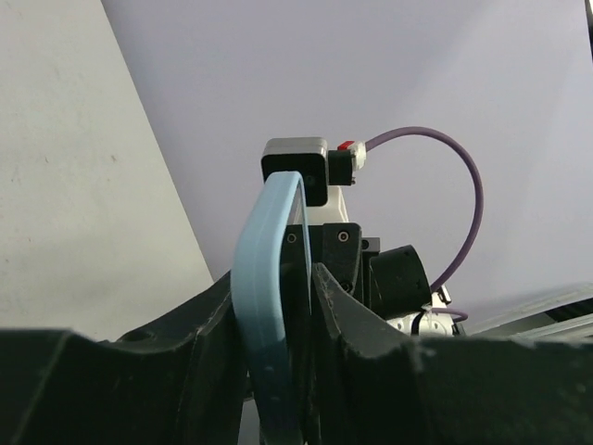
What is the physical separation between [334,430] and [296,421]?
3.3 centimetres

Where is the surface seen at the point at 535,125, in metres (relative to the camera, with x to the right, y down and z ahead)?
(0.518, -0.218, 0.776)

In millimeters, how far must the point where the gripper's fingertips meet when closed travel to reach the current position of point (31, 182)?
407

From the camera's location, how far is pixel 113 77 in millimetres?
678

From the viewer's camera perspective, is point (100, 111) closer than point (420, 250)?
Yes

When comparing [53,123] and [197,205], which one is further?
[197,205]

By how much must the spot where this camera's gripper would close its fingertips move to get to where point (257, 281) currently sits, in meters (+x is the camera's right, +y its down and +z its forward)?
(-0.004, -0.004, -0.061)

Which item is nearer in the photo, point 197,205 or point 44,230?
point 44,230

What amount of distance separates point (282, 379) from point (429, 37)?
0.833 metres

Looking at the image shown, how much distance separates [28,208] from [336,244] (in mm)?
372

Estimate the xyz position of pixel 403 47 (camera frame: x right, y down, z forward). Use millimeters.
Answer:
(228, -374, 756)

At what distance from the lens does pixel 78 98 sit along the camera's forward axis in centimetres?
55.4

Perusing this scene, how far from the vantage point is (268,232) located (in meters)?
0.097

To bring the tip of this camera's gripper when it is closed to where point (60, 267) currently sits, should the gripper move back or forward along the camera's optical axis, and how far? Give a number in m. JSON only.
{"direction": "forward", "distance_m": 0.268}

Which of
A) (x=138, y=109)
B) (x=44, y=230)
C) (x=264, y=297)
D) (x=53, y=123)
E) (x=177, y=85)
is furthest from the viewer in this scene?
(x=177, y=85)

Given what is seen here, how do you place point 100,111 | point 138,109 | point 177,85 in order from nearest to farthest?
point 100,111 < point 138,109 < point 177,85

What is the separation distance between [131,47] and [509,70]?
0.807 meters

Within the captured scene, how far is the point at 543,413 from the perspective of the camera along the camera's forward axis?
0.030 metres

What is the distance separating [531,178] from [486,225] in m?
0.138

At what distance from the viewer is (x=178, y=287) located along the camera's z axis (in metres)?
0.658

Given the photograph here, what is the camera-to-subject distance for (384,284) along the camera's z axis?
286mm

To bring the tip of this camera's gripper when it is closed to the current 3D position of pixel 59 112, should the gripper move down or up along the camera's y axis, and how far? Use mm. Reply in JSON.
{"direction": "up", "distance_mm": 176}

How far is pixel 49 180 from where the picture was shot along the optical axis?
445mm

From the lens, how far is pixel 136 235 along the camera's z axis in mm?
585

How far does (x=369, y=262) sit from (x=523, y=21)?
754mm

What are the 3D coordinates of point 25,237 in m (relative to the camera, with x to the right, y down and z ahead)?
(-0.288, 0.012, 0.386)

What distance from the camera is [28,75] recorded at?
0.466 m
